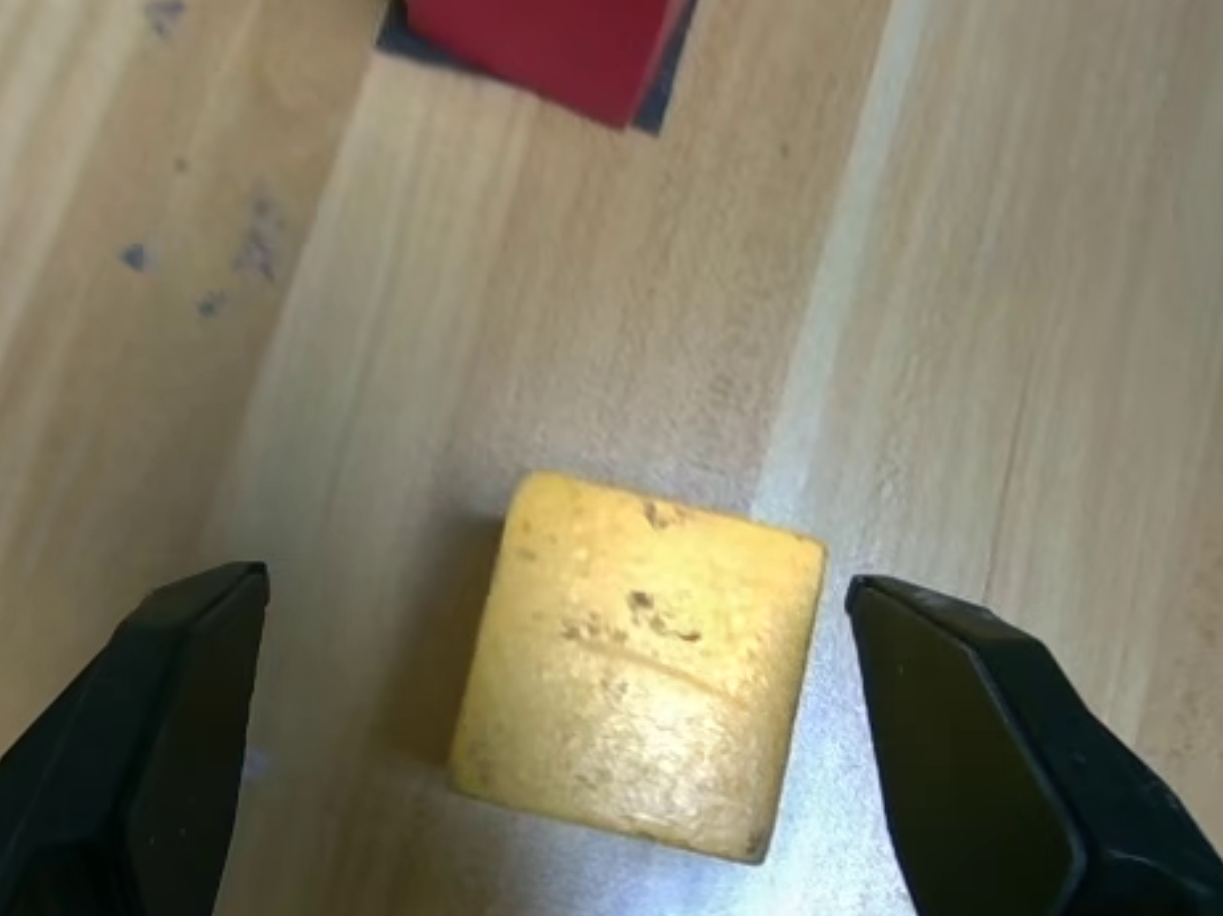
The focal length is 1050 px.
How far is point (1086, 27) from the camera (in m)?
0.180
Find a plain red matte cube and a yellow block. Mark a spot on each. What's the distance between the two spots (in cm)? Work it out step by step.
Plain red matte cube: pixel (559, 17), depth ≈ 15.3 cm
Yellow block: pixel (631, 705), depth ≈ 12.5 cm
Difference in the image plane ≈ 9.7 cm
Depth difference = 15.3 − 12.5 = 2.8 cm
Straight-line distance = √(difference in the image plane² + depth difference²) = √(9.7² + 2.8²) = 10.1 cm
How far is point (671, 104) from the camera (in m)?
0.176
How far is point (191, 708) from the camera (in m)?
0.097
